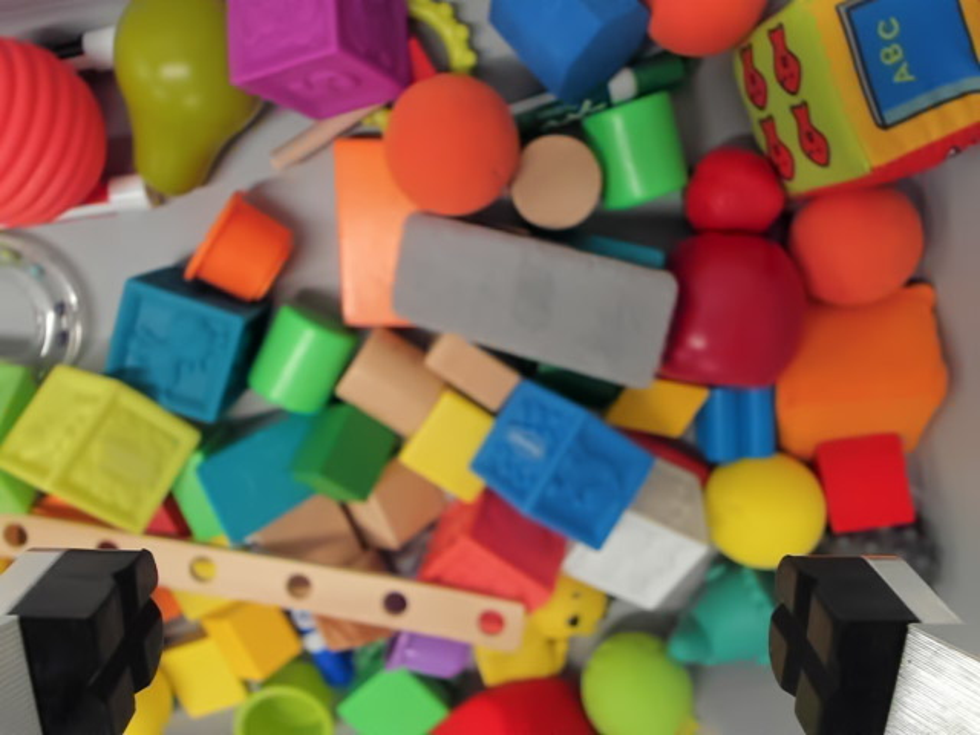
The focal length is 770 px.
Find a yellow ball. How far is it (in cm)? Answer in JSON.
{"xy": [763, 504], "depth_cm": 39.6}
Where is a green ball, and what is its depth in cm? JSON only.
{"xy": [637, 692], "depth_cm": 41.9}
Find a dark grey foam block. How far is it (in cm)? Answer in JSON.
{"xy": [590, 314], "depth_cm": 34.0}
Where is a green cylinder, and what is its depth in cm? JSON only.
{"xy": [634, 138], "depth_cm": 36.1}
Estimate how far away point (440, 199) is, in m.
0.34
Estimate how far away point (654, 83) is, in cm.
38.0
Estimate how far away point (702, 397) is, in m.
0.39
